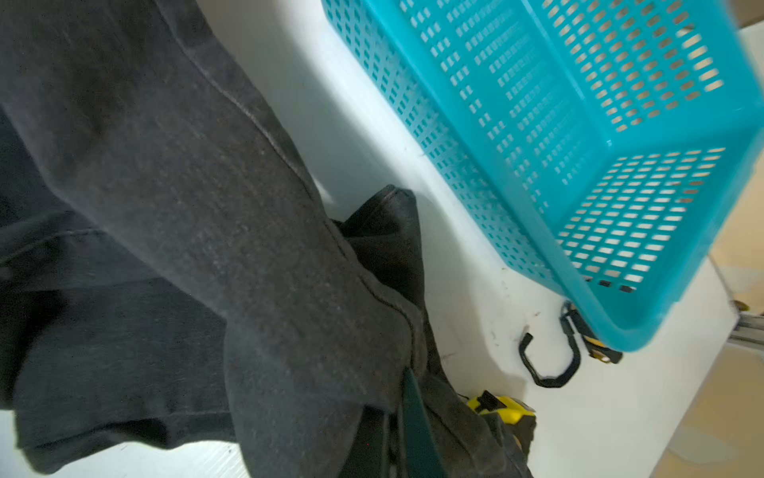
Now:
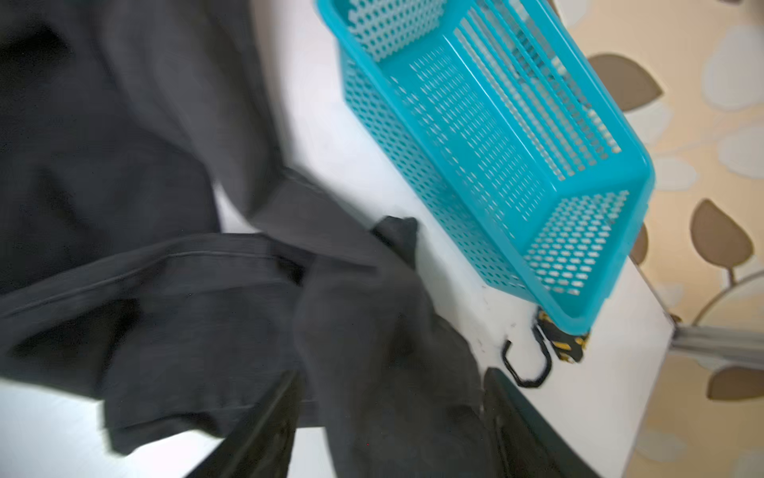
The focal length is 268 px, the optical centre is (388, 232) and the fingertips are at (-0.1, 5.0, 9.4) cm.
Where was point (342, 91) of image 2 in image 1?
[323, 3]
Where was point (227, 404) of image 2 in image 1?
[177, 409]
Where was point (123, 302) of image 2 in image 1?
[32, 295]
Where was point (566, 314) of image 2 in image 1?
[614, 323]
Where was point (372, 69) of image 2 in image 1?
out of view
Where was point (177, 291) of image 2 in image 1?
[88, 281]
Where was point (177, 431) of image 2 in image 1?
[112, 443]
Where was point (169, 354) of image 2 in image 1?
[98, 356]
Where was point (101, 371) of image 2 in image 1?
[11, 377]
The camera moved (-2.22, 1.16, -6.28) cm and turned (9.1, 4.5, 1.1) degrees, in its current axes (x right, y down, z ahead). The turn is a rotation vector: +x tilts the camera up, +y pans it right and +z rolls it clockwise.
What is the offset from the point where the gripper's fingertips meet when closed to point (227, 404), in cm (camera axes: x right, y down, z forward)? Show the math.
Match in image 1: (177, 409)
Lens distortion: small
With the camera's turn undone = (177, 409) rotated by (-9.1, -4.5, -1.1) degrees = (111, 501)
Parallax in x = 111 - 227 = -116 px
Pixels from centre = 111 - 388 = -277 px
Depth = (focal length * move right - pixels from centre * move ahead) / parallax = (268 * (-2.22) - (-277) * (-6.28)) / (-116) = (-594.96 - 1739.56) / (-116) = -2334.52 / (-116) = 20.1 cm
Right of the camera ≈ -12.1 cm
Down from the camera ≈ 12.0 cm
Offset = (right, down, depth) - fingertips = (-12.1, 12.0, 20.1) - (-0.1, 5.0, 9.4) = (-12.0, 7.0, 10.7) cm
Between the fingers? no
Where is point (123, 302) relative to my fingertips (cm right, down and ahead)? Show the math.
Match in image 1: (32, 295)
Lens distortion: small
With the camera's turn undone = (32, 295) rotated by (-9.1, -4.5, -1.1) degrees = (-56, 362)
Parallax in x = -56 - 123 = -179 px
Pixels from centre = -56 - 388 = -444 px
Depth = (focal length * move right - pixels from centre * move ahead) / parallax = (268 * (-2.22) - (-444) * (-6.28)) / (-179) = (-594.96 - 2788.32) / (-179) = -3383.28 / (-179) = 18.9 cm
Right of the camera ≈ -18.8 cm
Down from the camera ≈ 4.6 cm
Offset = (right, down, depth) - fingertips = (-18.8, 4.6, 18.9) - (-0.1, 5.0, 9.4) = (-18.7, -0.4, 9.5) cm
Between the fingers? no
